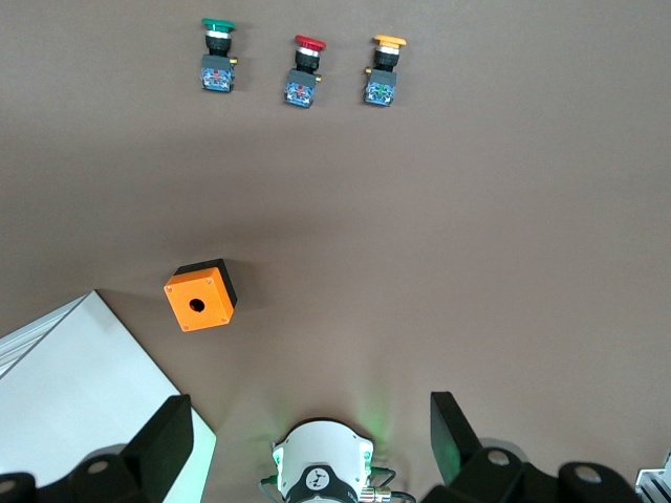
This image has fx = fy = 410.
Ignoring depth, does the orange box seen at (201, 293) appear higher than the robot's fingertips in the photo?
yes
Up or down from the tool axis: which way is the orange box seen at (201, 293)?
down
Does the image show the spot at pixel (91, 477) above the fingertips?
no
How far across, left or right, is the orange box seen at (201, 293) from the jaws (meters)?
left: 0.174 m
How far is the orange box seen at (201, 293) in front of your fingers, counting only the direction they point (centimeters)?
39.8 cm
